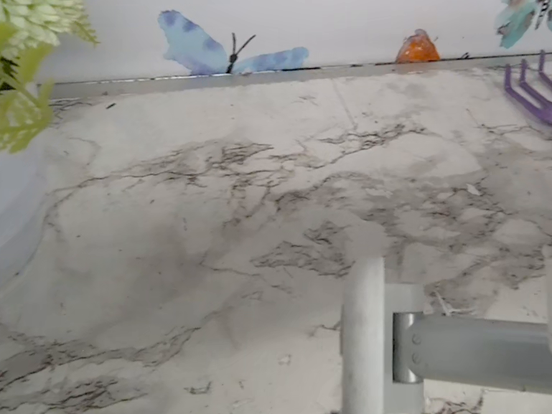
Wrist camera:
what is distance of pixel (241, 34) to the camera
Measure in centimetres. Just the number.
43.6

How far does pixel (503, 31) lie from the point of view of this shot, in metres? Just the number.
0.510

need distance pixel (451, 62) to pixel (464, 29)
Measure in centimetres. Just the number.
3.6

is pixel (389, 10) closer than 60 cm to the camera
Yes

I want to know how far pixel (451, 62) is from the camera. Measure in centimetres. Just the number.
49.9

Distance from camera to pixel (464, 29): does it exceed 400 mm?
Yes

